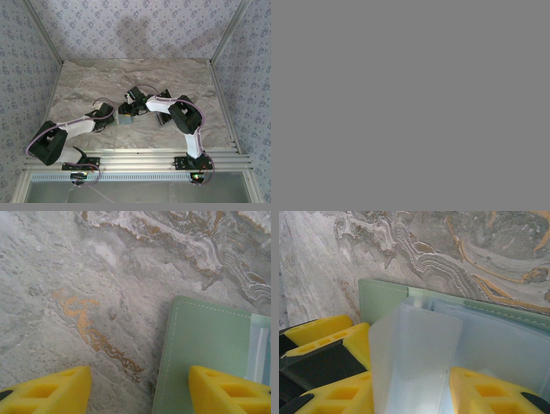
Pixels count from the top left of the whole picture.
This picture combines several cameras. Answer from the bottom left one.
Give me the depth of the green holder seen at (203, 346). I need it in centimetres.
9.8 cm.

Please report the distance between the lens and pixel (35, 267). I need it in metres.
0.098 m.

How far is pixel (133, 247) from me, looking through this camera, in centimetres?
10.7 cm.

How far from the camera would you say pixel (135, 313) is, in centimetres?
10.4 cm.

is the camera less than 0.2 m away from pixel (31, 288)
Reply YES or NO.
YES.

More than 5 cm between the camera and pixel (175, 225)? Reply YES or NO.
YES.

